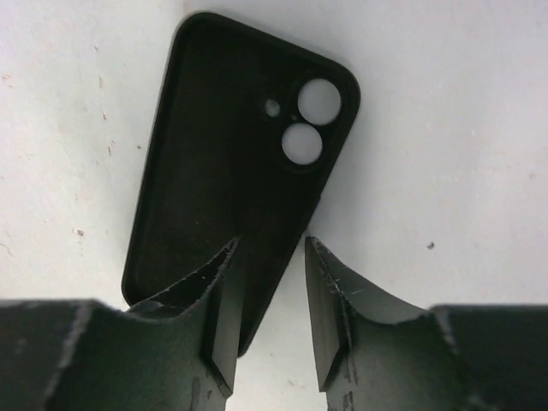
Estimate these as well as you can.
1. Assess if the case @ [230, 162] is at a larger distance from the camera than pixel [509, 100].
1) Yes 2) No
1)
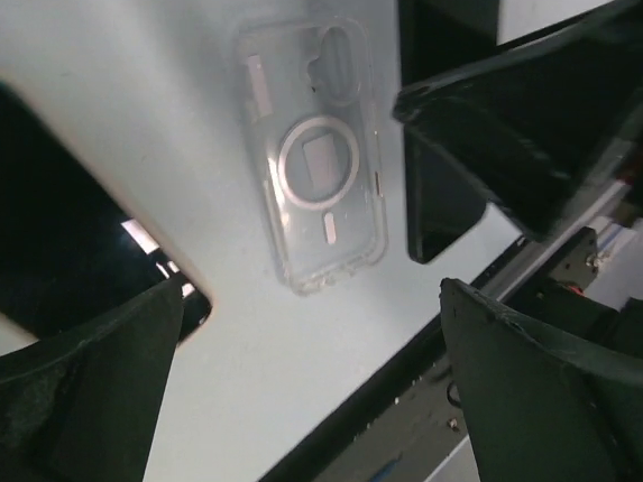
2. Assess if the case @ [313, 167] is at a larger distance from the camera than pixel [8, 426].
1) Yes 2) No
1)
